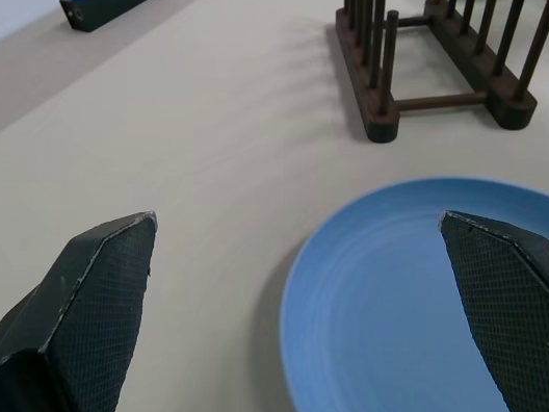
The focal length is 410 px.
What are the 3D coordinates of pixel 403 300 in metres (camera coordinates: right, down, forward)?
(0.067, 0.049, 0.216)

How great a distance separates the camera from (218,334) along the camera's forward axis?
219mm

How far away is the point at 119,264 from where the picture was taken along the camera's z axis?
0.258 ft

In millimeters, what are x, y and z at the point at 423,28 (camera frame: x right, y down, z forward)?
(159, -190, 435)

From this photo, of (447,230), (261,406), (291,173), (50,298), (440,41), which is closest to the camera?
(50,298)

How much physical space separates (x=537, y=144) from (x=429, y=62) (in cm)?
13.4

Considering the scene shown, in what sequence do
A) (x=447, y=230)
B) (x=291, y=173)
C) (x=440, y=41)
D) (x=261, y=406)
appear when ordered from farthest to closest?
(x=440, y=41)
(x=291, y=173)
(x=261, y=406)
(x=447, y=230)

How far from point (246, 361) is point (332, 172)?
0.148 metres

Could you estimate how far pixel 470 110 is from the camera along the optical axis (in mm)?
332

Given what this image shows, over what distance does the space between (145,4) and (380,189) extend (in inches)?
20.17

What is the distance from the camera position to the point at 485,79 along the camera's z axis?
328mm

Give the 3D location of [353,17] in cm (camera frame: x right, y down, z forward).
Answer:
(7.8, -18.8, 40.3)

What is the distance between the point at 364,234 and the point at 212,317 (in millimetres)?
98

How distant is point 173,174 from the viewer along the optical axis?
1.037ft

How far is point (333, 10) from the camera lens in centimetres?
48.7

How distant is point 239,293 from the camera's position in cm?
23.5

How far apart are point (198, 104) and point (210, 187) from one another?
0.117 m

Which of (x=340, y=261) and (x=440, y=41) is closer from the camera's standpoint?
(x=340, y=261)

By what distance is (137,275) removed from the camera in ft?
0.291

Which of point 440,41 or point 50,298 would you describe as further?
point 440,41

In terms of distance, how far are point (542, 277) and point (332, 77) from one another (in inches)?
13.53

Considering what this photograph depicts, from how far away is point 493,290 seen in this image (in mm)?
82

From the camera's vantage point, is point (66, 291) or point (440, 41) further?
point (440, 41)
